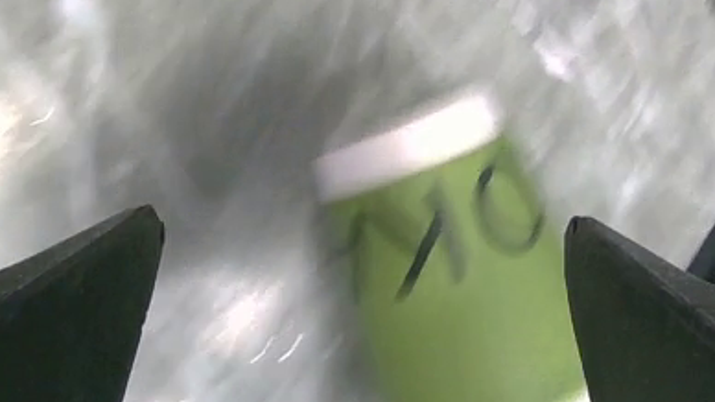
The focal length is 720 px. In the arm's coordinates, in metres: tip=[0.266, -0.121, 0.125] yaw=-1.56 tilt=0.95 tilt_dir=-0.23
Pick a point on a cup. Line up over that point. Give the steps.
Cup: at (454, 248)
Where the gripper would land: (270, 203)
Error right in the picture ≈ 0.043 m
Error up in the picture ≈ -0.009 m
Picture right, in the arm's axes = (cos(yaw), sin(yaw)) = (cos(-1.56), sin(-1.56)) = (0.011, -1.000)
Picture up, in the arm's axes = (-sin(yaw), cos(yaw)) = (1.000, 0.011)
Move = error right × picture right + error up × picture up = 0.043 × (0.011, -1.000) + (-0.009) × (1.000, 0.011) = (-0.009, -0.043) m
New position = tip + move = (0.266, -0.121) + (-0.009, -0.043) = (0.257, -0.164) m
Distance to move = √((-0.009)² + (-0.043)²) = 0.044 m
Lined up before the move (within 0.02 m)? 0.044 ≥ 0.02, so no
